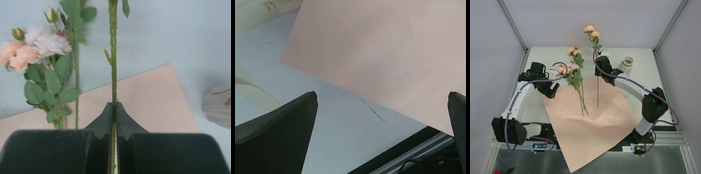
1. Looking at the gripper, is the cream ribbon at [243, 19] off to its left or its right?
Pretty sure it's left.
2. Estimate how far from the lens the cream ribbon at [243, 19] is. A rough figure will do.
Roughly 248 mm from the viewpoint.
